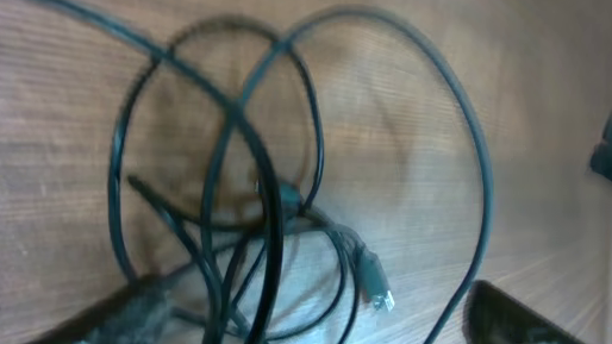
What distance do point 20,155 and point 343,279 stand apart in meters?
0.17

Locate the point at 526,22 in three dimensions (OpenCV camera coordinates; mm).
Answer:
(217, -148, 366)

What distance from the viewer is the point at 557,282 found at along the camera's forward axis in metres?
0.47

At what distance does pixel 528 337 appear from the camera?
0.07 metres

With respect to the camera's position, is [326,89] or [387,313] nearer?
[326,89]

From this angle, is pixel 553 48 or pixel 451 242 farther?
pixel 553 48

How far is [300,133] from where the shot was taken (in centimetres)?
19.9

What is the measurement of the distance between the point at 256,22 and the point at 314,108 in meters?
0.05

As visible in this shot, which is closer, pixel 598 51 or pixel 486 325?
pixel 486 325

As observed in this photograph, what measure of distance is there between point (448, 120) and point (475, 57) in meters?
0.07

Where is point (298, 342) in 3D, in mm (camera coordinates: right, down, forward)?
(-4, 91, 209)

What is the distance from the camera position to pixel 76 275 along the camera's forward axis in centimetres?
14.0

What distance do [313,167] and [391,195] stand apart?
6.9 cm

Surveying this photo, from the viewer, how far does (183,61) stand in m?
0.16

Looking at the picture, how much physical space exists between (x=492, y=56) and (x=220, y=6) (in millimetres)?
255

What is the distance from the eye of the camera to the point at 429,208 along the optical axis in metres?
0.28

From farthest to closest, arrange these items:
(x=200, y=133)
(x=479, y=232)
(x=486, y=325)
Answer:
1. (x=479, y=232)
2. (x=200, y=133)
3. (x=486, y=325)

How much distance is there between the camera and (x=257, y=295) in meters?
0.19

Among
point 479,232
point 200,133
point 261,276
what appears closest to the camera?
point 200,133

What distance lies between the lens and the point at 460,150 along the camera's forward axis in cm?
30.1

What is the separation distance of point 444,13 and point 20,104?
26.1 centimetres

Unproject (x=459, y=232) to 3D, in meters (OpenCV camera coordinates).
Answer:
(0.124, 0.049, 0.309)

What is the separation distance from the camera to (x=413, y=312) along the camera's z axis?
27.6 centimetres
